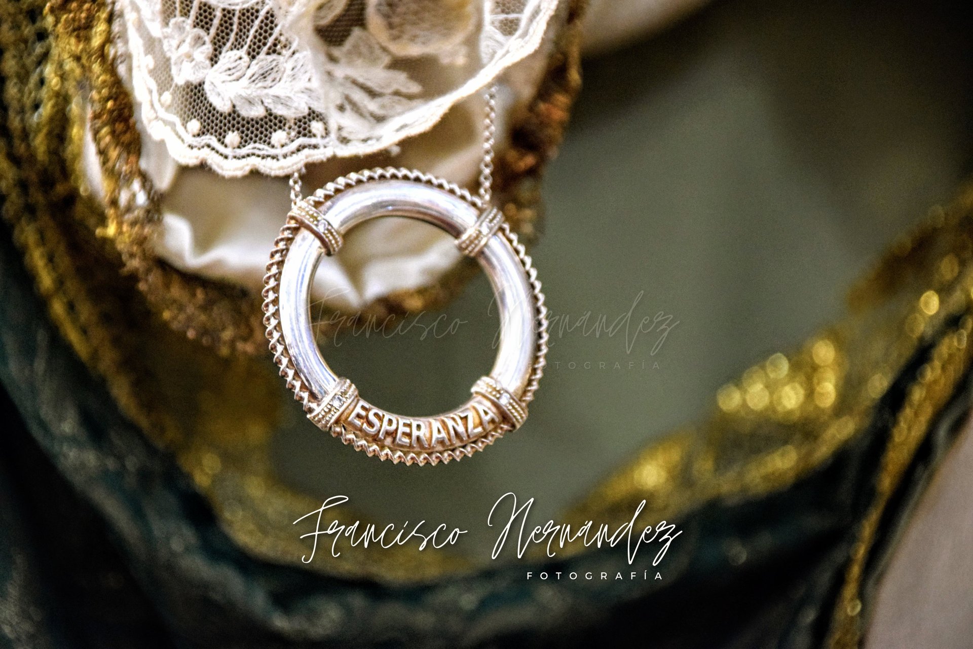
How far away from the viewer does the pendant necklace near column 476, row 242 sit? Close to 15.3 centimeters.
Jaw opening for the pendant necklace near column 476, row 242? 4.0 centimeters wide.
